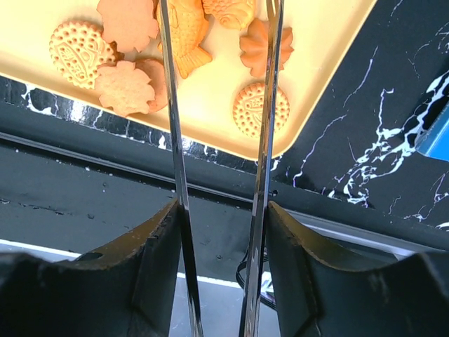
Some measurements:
Prompt: Tell me how far the end effector's fingertips are from the yellow tray @ (326, 26). Give it in centimeters. Roughly is fine.
Response: approx. 17 cm

Prompt: The orange fish-shaped cookie @ (189, 26): how far in front of the fingers, along the direction the hand points? Give it in centimeters. Roughly is fine.
Response: approx. 12 cm

Prompt: Should you shift left or right to be lined up with the orange fish-shaped cookie @ (189, 26)?
Response: left

